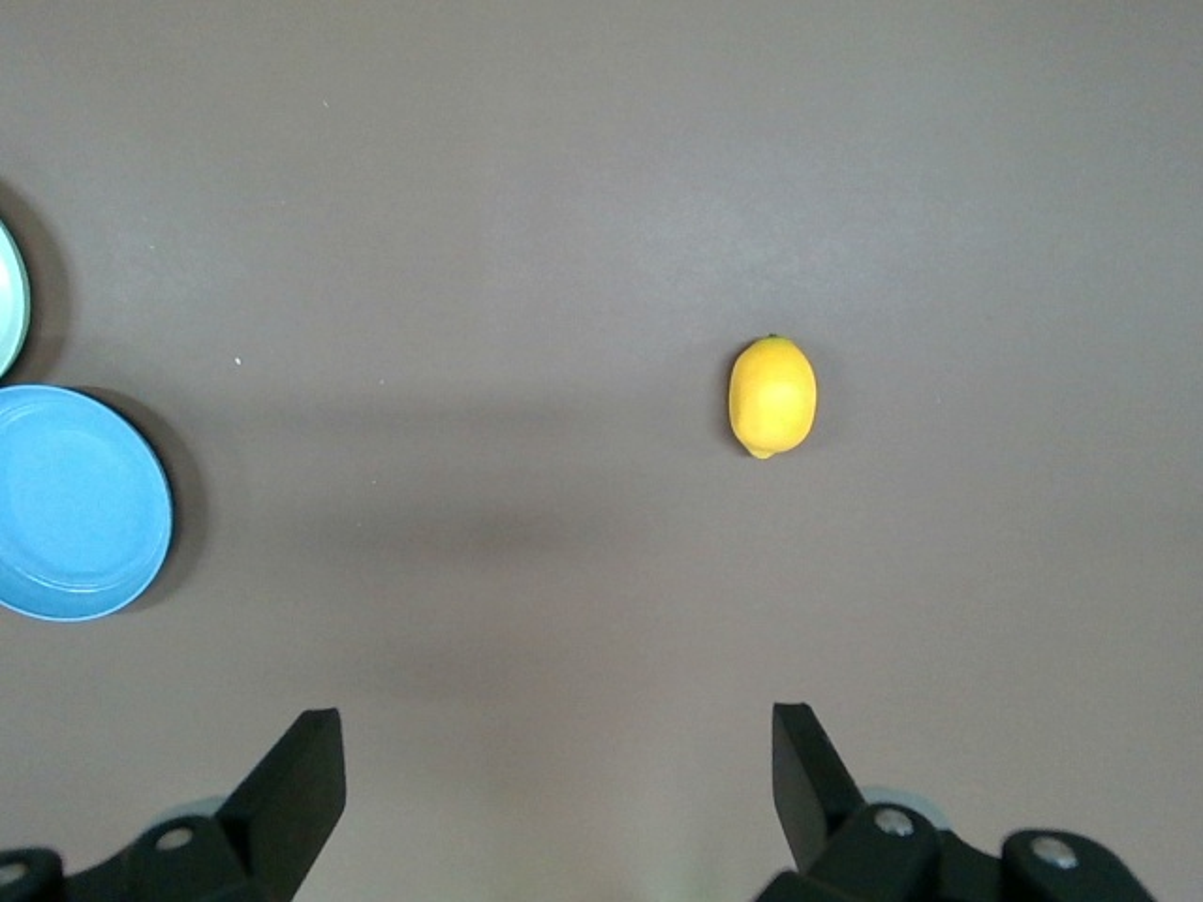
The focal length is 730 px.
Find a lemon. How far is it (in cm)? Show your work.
Position in the image: (775, 389)
Edge pixels: (773, 335), (773, 453)
Size in the image = 453 - 335 = 118 px
True size: about 8.6 cm
Depth = focal length * true size / size in the image = 730 * 8.6 / 118 = 53.2 cm
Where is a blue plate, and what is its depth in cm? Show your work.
Position in the image: (85, 497)
Edge pixels: (86, 397), (86, 619)
Size in the image = 619 - 397 = 222 px
True size: about 18.5 cm
Depth = focal length * true size / size in the image = 730 * 18.5 / 222 = 60.8 cm
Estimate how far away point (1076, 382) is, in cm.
55.9
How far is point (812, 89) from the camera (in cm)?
52.6
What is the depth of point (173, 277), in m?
0.568
